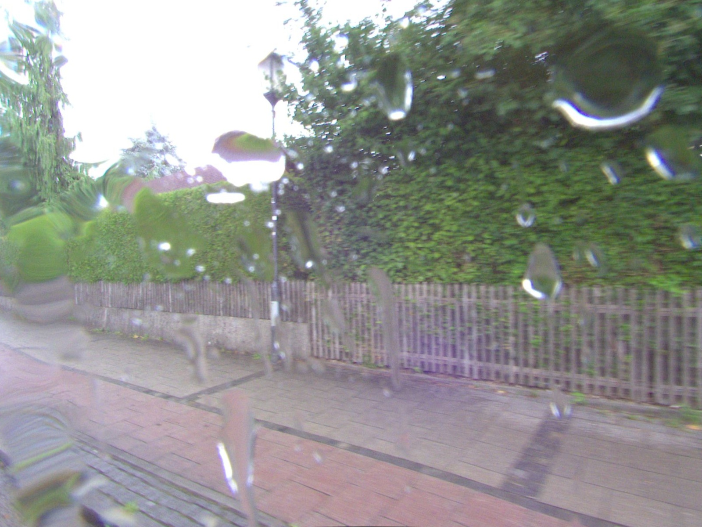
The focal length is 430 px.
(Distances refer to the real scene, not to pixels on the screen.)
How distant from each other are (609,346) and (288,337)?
399 cm

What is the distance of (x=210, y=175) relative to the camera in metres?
13.3

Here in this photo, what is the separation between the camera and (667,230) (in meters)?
3.74

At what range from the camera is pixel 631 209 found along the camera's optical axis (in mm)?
3795

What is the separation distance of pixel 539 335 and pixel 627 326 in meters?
0.78

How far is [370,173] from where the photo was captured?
17.8 ft

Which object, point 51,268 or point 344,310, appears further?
point 51,268

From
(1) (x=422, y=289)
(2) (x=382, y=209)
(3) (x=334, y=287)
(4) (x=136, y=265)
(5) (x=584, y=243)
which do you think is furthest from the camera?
(4) (x=136, y=265)

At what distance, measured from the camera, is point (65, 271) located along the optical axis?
10934mm

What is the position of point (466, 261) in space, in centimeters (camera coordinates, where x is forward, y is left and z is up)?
(477, -129, 2)

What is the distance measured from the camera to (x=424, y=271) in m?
4.94

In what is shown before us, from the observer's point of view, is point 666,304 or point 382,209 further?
point 382,209

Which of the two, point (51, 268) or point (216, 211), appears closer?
point (216, 211)

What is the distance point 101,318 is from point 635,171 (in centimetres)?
1022

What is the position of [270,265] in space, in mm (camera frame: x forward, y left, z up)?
(6376, 1187, -26)

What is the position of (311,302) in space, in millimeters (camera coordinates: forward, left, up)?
(5910, 538, -511)

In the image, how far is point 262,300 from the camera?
658 cm

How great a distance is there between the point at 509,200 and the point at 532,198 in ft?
1.15

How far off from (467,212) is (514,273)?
81 cm

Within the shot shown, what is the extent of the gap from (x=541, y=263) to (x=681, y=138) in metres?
1.58

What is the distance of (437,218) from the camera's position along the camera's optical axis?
16.0 ft

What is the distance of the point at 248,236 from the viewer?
21.4 feet

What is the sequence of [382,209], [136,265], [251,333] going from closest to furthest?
[382,209], [251,333], [136,265]
